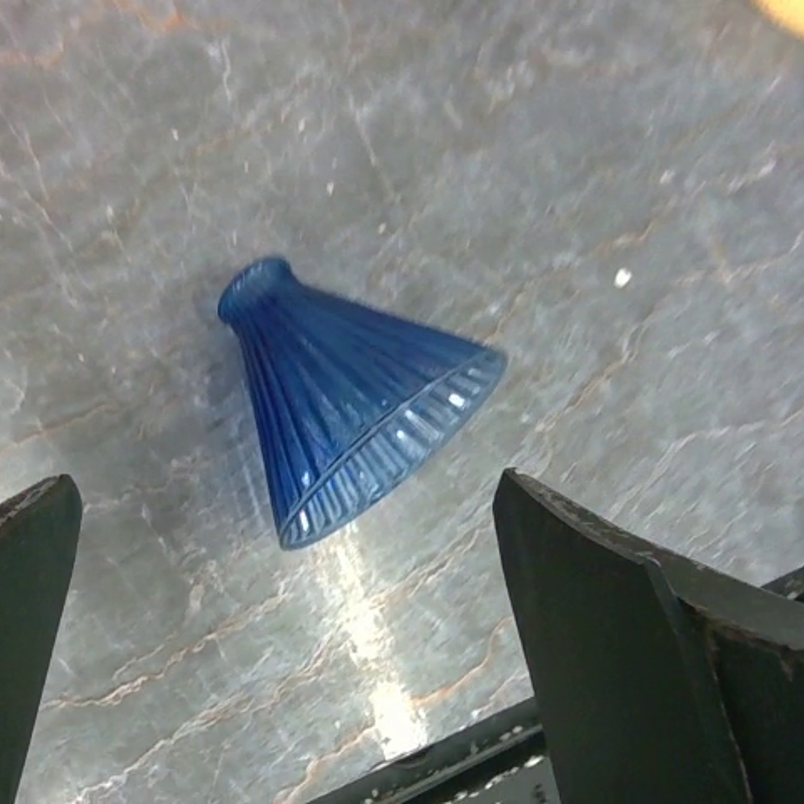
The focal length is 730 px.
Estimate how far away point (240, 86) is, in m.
0.28
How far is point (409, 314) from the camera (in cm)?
29.0
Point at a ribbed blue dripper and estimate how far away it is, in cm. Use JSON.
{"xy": [349, 399], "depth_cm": 21.7}
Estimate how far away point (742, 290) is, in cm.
33.2
